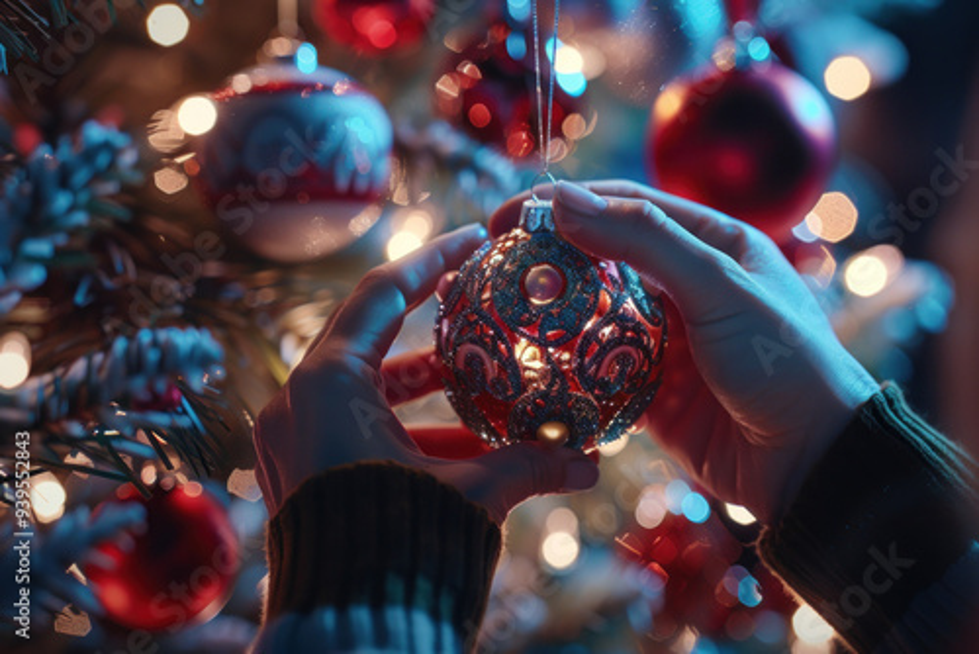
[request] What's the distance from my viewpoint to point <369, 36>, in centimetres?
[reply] about 51.5 centimetres
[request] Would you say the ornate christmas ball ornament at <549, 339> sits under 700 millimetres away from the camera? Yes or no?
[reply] yes
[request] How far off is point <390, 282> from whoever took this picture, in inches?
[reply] about 17.5 inches
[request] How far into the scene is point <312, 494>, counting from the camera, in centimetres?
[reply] about 37.7 centimetres
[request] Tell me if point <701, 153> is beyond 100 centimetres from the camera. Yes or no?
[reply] no
